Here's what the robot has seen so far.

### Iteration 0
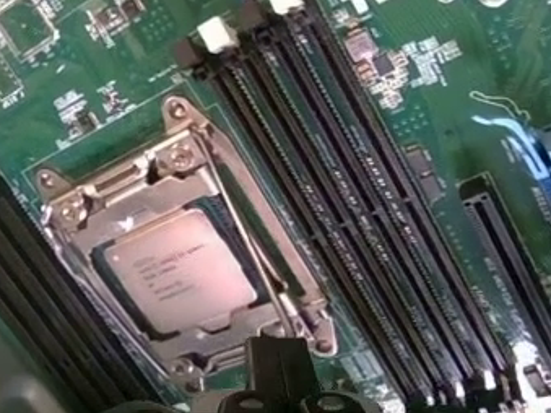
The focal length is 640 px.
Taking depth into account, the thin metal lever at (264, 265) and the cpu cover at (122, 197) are 5.0 cm apart.
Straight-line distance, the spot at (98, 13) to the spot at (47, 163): 5.6 cm.

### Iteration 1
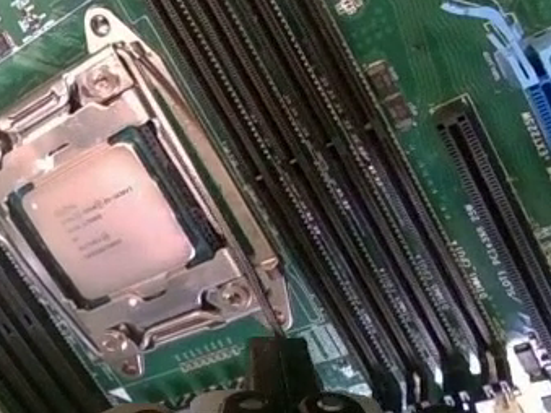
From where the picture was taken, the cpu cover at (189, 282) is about 17.8 cm away.

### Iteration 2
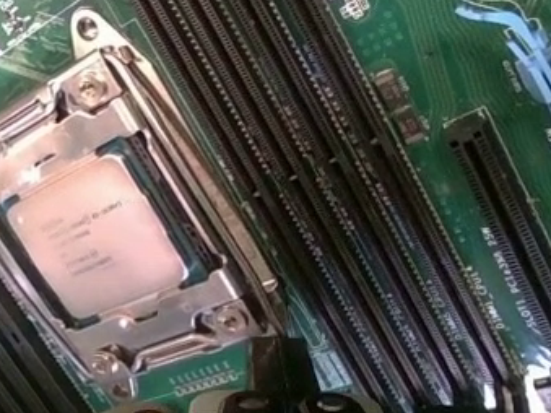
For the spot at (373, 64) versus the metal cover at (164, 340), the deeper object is the metal cover at (164, 340).
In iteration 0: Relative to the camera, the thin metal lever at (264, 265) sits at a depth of 20.5 cm.
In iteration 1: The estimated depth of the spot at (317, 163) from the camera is 16.2 cm.
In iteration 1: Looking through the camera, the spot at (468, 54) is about 14.6 cm away.
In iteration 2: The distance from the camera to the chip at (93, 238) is 16.4 cm.
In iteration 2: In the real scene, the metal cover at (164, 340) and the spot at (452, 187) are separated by 8.6 cm, point to point.
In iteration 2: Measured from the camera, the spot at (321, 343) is 17.0 cm away.
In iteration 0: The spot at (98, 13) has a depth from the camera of 18.2 cm.
